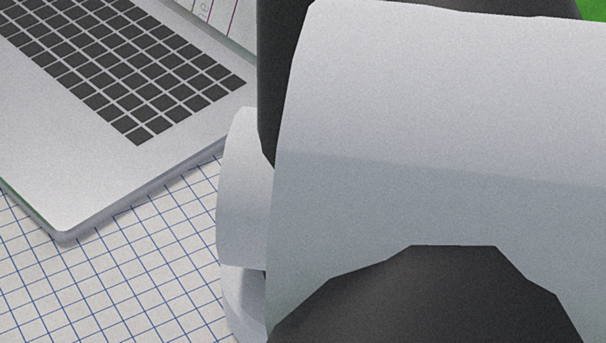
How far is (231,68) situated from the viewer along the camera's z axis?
0.845 meters

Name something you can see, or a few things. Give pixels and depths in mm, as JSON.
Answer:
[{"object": "laptop", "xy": [116, 99], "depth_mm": 816}]

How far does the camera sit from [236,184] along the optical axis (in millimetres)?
574

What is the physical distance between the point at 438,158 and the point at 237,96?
23.78 inches

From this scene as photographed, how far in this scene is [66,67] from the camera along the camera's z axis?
845mm

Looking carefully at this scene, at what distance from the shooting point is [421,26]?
244mm

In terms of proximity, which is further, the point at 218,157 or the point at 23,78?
the point at 23,78

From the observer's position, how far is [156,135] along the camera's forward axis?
0.785 metres

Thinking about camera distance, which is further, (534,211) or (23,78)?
(23,78)

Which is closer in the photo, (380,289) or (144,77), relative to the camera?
(380,289)

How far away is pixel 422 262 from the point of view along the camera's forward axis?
222 mm

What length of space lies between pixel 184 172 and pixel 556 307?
0.567 metres

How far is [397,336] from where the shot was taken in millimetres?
214

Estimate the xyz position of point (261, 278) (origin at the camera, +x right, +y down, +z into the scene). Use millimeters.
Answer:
(-27, 69, 652)

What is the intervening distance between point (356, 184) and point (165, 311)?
1.551 feet

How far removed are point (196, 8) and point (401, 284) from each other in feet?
2.275

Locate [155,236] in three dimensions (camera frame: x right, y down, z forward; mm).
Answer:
(-105, 46, 726)

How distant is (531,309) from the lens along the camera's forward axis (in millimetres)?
219
